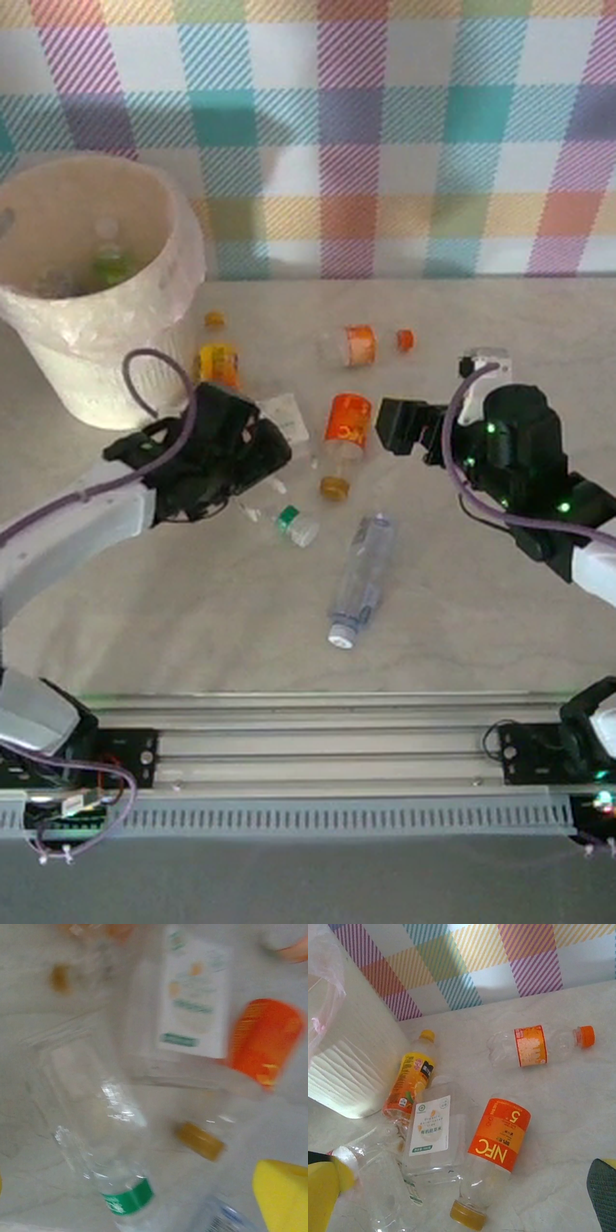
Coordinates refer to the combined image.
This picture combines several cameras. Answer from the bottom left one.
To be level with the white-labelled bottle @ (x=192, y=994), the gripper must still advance five inches.
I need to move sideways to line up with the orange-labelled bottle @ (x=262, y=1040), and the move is five inches right.
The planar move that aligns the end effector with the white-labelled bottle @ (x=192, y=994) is two inches right and two inches up.
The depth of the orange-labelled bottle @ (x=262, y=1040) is eight inches.
